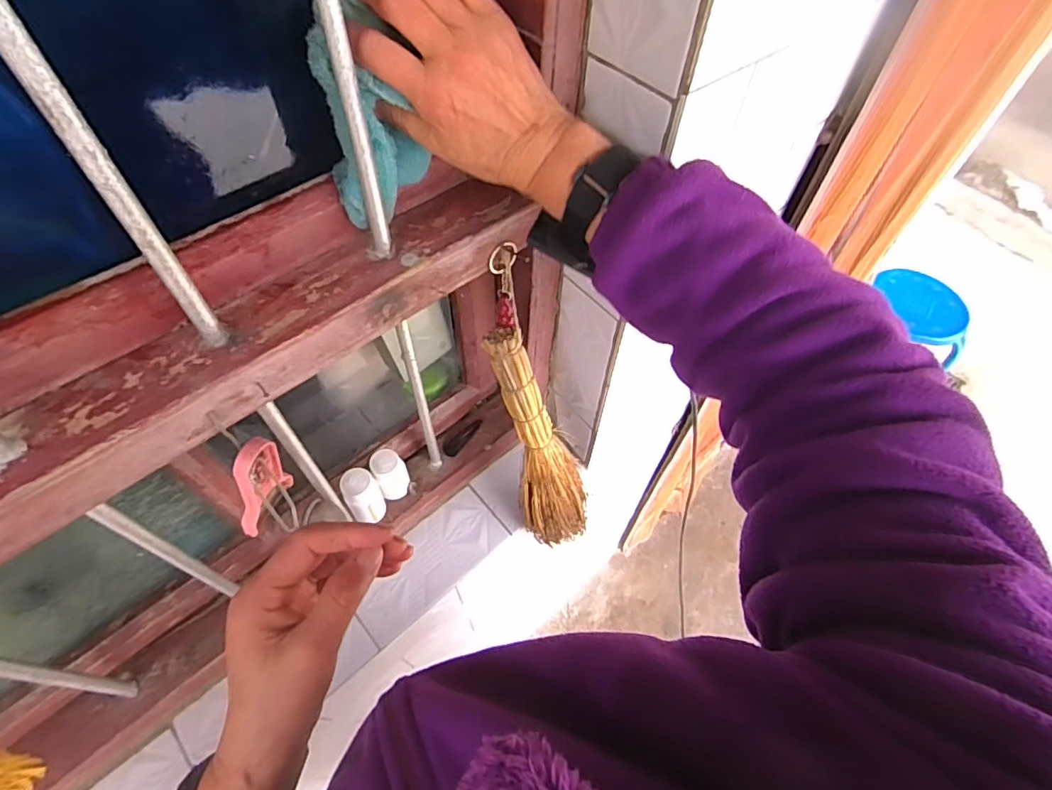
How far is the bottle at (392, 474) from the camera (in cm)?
62.2
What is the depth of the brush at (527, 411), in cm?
56.8
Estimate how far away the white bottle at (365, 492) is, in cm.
59.7
